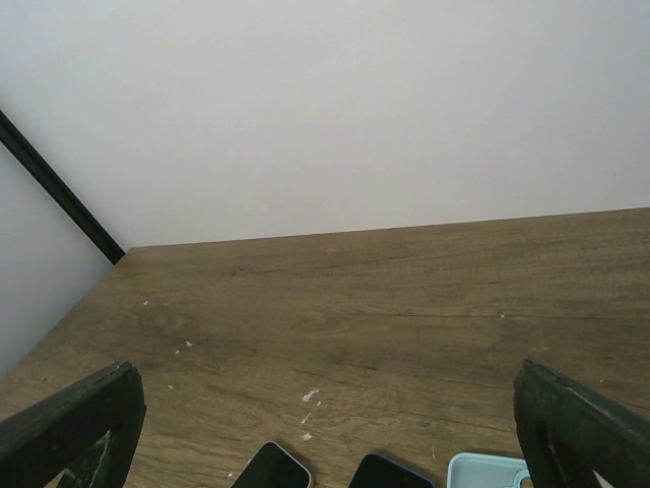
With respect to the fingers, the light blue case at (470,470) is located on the right.
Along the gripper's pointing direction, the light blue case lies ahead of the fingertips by 143 millimeters.
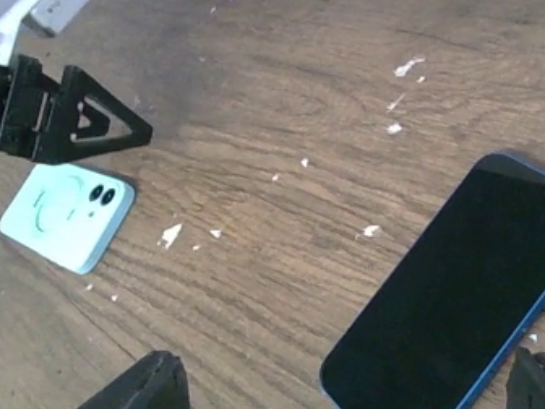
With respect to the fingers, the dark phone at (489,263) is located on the right.
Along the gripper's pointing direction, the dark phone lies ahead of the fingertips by 175 millimeters.
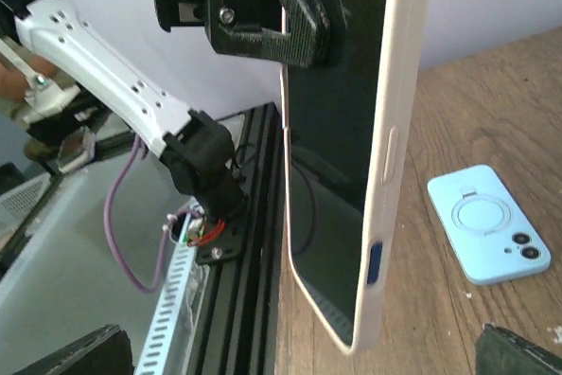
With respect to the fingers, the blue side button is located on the right.
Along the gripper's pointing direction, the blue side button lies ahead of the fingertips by 40 millimeters.
